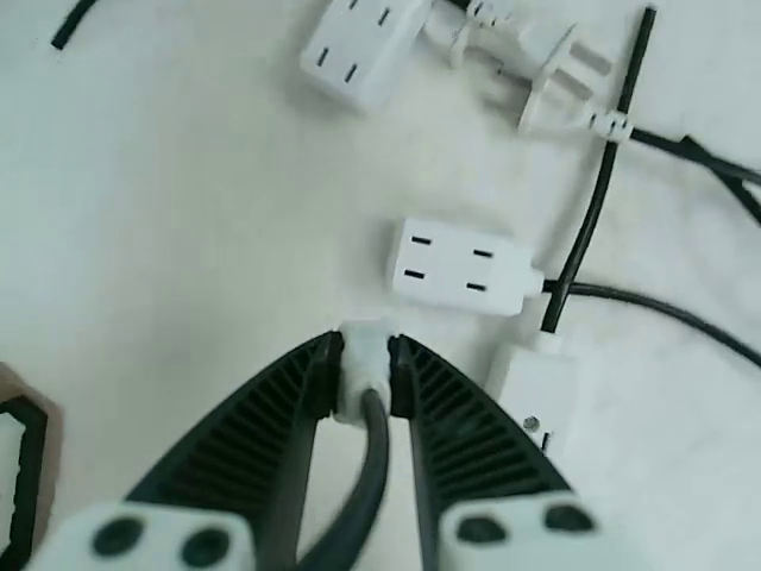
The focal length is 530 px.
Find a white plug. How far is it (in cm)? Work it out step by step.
Pixel: (532, 381)
Endpoints: (504, 345), (571, 415)
Size in pixels = sqrt((571 - 504)**2 + (415 - 345)**2) = 97 px
Actual size ~ 3.5 cm
Depth = focal length * actual size / size in pixels = 530 * 3.5 / 97 = 19.1 cm
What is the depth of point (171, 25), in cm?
20.4
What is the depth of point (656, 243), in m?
0.205
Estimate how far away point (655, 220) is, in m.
0.206
